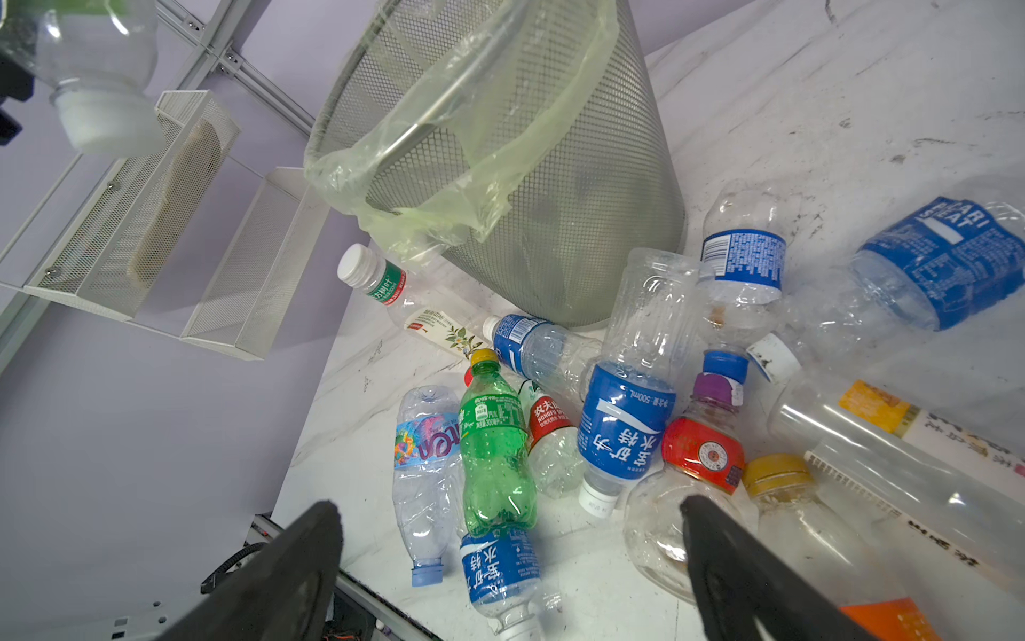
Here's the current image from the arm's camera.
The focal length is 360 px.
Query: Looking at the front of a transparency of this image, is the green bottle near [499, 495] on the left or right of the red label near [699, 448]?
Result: Left
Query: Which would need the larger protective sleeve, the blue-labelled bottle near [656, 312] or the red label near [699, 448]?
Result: The blue-labelled bottle
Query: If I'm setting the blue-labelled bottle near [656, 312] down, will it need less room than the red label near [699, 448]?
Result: No
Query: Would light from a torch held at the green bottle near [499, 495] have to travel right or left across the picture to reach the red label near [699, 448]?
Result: Right
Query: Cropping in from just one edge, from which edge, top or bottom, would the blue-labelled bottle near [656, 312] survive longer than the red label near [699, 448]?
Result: Bottom
